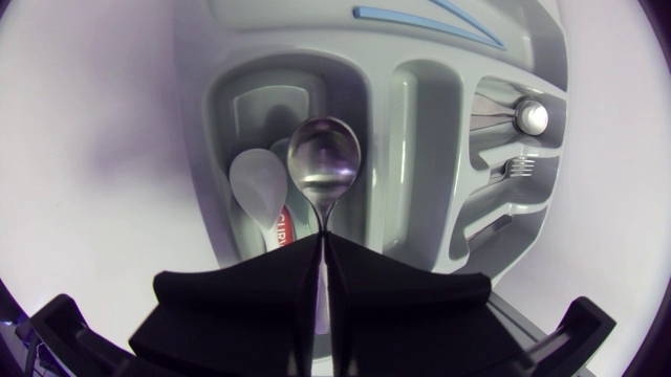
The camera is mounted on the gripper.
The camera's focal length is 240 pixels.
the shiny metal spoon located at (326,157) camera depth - 9.0 centimetres
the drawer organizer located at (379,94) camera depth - 8.2 centimetres
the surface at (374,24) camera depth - 11.0 centimetres
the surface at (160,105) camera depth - 8.8 centimetres
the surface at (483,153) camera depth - 15.0 centimetres
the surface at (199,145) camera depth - 7.5 centimetres
